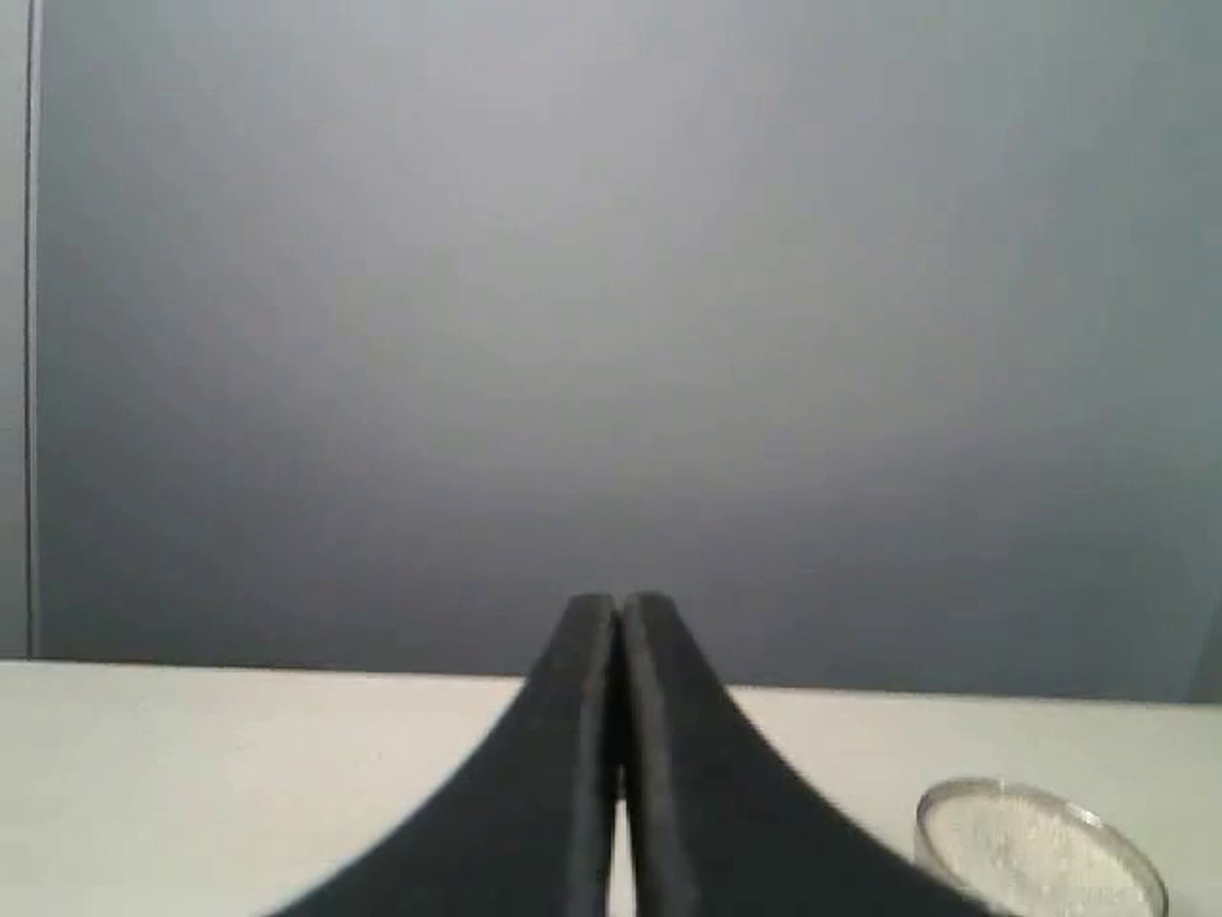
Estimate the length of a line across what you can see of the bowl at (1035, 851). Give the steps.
Actual span ≈ 14.0 cm
Opposite edges: (917, 847), (1135, 847)
Span in pixels = 1135 - 917 = 218 px
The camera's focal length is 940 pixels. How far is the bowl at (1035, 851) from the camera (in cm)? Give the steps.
Depth = focal length × actual span / span in pixels = 940 × 14.0 / 218 = 60.4 cm
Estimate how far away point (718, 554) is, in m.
1.034
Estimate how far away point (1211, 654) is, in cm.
114.1
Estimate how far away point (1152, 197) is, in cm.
100.3
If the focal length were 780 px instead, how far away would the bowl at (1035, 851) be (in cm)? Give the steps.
Depth = focal length × actual span / span in pixels = 780 × 14.0 / 218 = 50.1 cm
